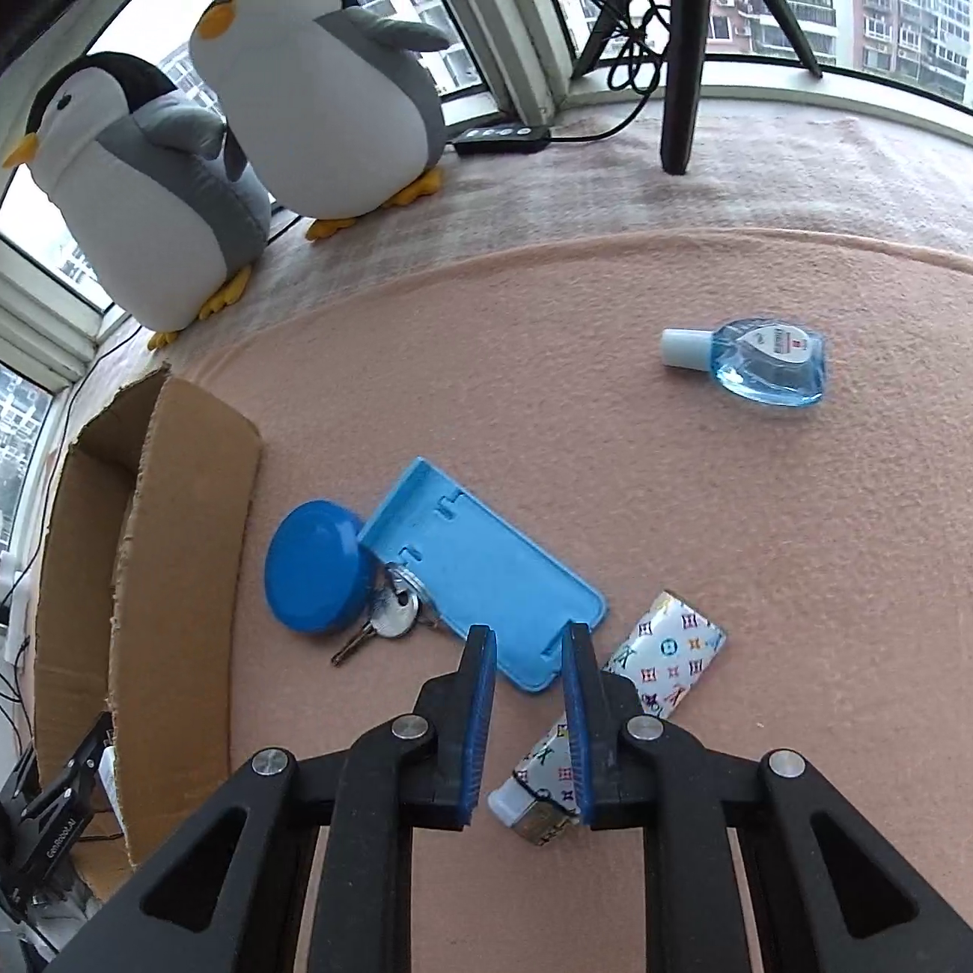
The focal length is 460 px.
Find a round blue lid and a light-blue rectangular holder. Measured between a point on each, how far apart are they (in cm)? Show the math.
Round blue lid: pixel (318, 572), depth ≈ 15.1 cm
Light-blue rectangular holder: pixel (480, 569), depth ≈ 14.3 cm
Difference in the image plane ≈ 6.0 cm
Depth difference = 15.1 - 14.3 = 0.8 cm
Distance = √(difference in the image plane² + depth difference²) = √(6.0² + 0.8²) = 6.1 cm
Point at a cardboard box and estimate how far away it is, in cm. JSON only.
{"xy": [156, 481], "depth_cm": 13.2}
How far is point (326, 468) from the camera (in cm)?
18.1
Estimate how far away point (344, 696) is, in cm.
14.9
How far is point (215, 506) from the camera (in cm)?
16.5
